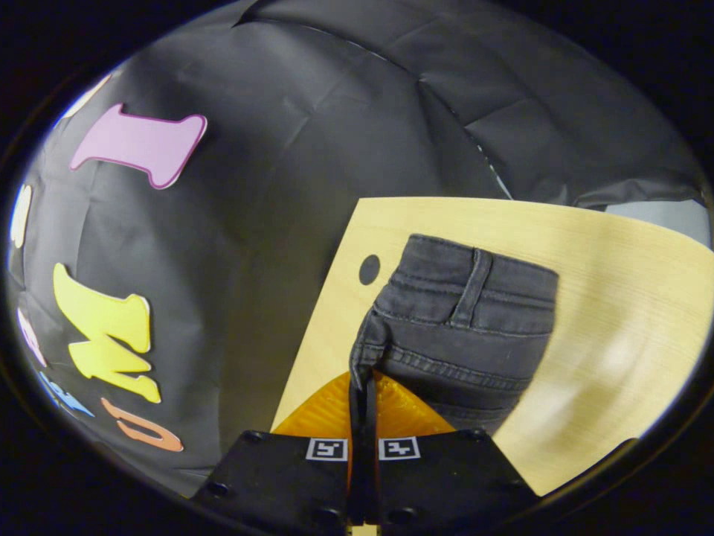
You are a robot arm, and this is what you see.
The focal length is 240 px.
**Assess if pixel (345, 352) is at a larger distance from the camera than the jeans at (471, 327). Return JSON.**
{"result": true}

